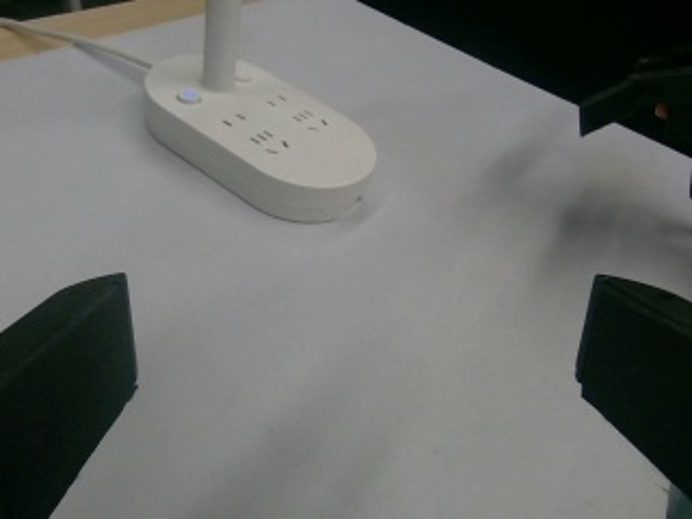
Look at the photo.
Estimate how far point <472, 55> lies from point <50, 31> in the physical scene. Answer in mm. about 500 mm
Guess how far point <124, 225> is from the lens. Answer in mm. about 260 mm
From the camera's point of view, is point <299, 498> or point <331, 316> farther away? point <331, 316>
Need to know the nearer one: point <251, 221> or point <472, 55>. point <251, 221>
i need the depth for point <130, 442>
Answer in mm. about 186 mm
